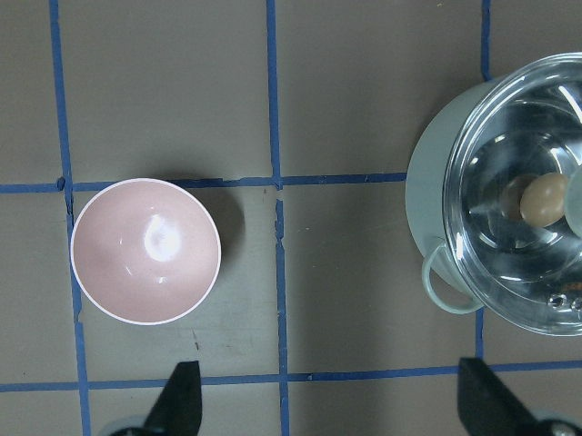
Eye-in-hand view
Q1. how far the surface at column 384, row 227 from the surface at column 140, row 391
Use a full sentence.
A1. The estimated distance from the surface at column 140, row 391 to the surface at column 384, row 227 is 35.3 centimeters.

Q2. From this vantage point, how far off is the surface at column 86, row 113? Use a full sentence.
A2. The distance between the camera and the surface at column 86, row 113 comes out to 47.3 centimeters.

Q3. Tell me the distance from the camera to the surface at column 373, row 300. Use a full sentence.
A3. The surface at column 373, row 300 lies at roughly 50.4 centimeters from the camera.

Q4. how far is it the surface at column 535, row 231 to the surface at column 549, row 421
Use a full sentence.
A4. The straight-line distance between the surface at column 535, row 231 and the surface at column 549, row 421 is 41.0 centimeters.

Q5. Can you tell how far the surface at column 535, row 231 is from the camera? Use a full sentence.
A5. From the lens, the surface at column 535, row 231 is about 46.0 centimeters away.

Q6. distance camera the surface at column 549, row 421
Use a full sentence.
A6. The distance between the lens and the surface at column 549, row 421 is 10.3 centimeters.

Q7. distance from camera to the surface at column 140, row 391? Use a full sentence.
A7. The distance between the lens and the surface at column 140, row 391 is 50.7 centimeters.

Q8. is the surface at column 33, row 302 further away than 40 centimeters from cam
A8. yes

